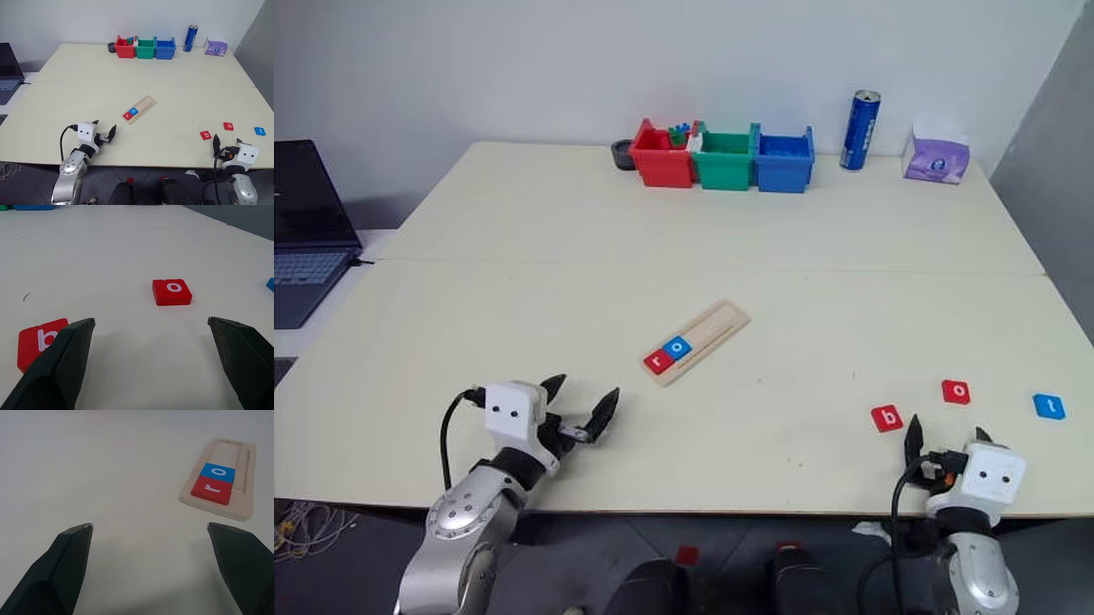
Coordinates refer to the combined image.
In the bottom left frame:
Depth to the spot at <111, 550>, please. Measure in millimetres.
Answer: ~120 mm.
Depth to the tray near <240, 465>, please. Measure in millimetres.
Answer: ~203 mm.
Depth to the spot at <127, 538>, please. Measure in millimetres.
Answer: ~128 mm.
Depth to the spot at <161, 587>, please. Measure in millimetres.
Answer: ~105 mm.
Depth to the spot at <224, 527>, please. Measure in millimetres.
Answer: ~88 mm.
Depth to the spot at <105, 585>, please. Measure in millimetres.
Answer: ~104 mm.
